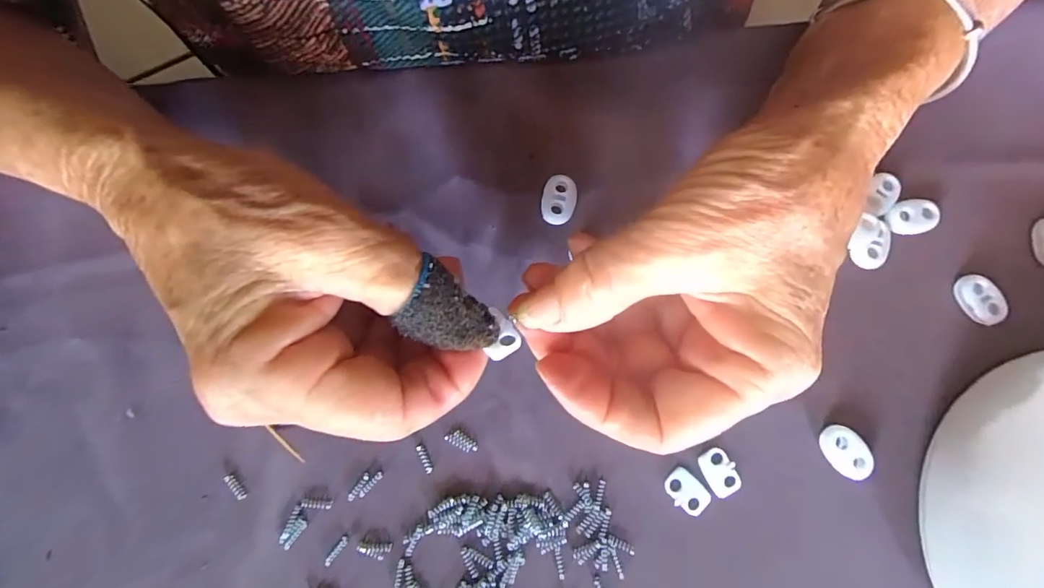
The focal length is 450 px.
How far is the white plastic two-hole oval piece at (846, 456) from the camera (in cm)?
18.6
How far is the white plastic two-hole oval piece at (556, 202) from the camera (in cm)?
20.3
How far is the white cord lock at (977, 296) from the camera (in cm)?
19.7
